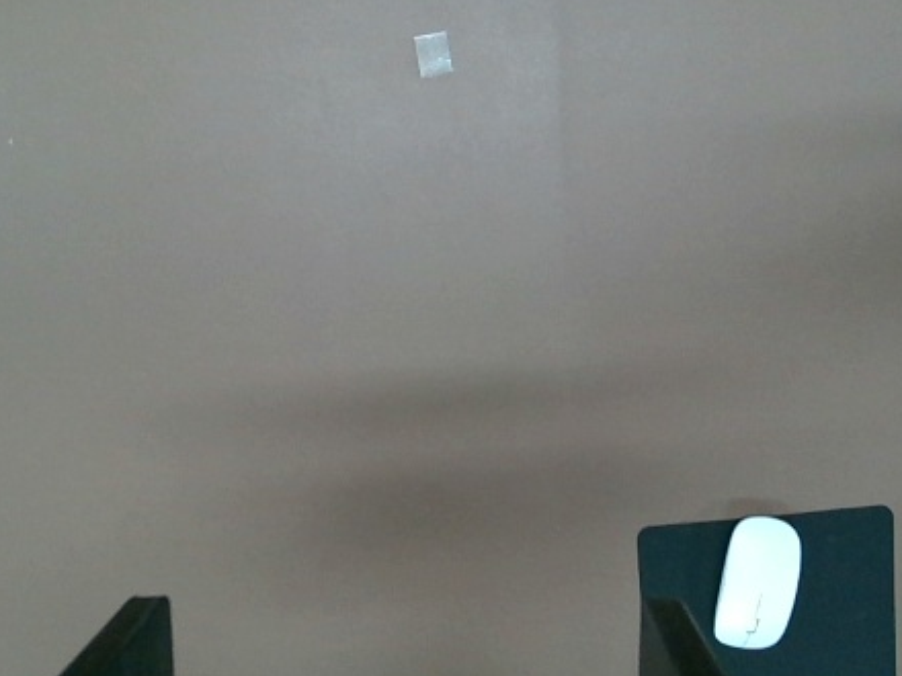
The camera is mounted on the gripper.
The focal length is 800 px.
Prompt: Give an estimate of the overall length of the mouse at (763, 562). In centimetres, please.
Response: roughly 10.9 centimetres

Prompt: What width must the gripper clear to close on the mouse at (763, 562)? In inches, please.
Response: roughly 2.4 inches

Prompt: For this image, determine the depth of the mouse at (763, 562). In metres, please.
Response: roughly 0.626 metres

